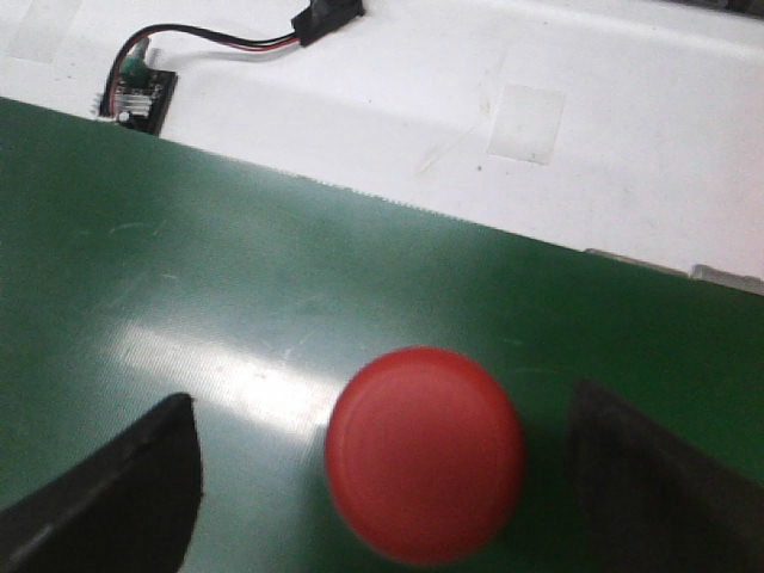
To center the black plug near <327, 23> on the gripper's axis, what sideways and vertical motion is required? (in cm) 3.2 cm left / 8.5 cm up.
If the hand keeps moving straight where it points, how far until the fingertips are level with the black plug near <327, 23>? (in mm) About 243 mm.
